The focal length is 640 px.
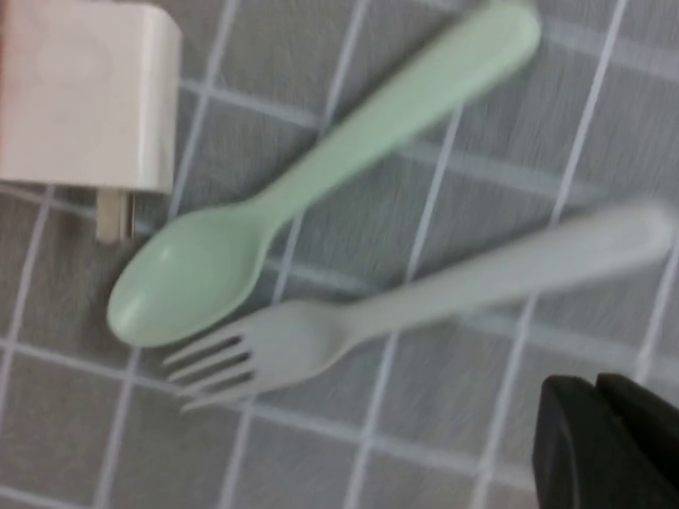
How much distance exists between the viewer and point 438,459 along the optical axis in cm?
21.0

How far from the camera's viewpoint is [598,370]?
20.7 cm

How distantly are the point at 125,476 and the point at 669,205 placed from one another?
198 millimetres

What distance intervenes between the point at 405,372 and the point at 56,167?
0.404ft

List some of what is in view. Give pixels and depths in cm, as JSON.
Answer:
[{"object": "grey fork", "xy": [424, 308], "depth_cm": 20.9}, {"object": "mint-green spoon", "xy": [318, 179], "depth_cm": 21.0}, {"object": "white plug adapter", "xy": [84, 101], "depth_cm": 18.3}]

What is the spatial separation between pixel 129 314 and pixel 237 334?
0.036m

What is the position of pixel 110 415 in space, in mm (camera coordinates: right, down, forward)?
(-75, 51, 215)

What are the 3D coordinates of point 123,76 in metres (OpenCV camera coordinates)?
(-0.060, -0.053, 0.184)

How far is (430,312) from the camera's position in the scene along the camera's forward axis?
0.208 m

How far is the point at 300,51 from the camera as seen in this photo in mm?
210

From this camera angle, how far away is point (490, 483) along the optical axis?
209 millimetres

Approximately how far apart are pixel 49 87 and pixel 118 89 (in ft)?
0.064

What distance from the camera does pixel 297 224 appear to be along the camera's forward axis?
210 millimetres

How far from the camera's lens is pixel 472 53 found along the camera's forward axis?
0.677 feet

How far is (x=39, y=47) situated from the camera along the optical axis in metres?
0.184
